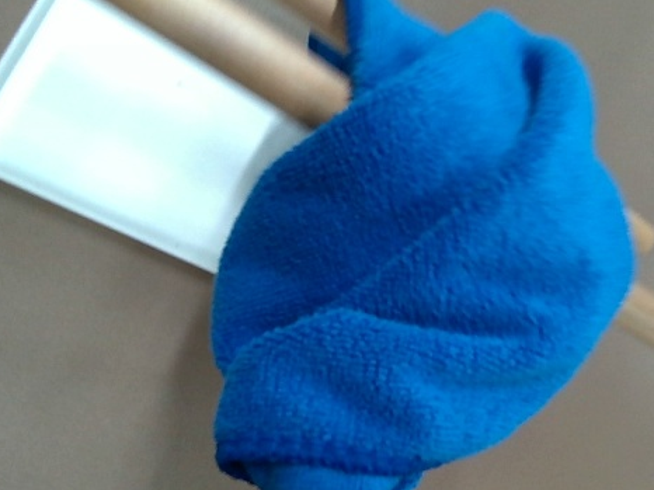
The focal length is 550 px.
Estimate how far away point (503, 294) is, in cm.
10.0
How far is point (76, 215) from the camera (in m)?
0.218
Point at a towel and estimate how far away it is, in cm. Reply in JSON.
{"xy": [425, 268], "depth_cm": 10.0}
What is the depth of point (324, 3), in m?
0.153
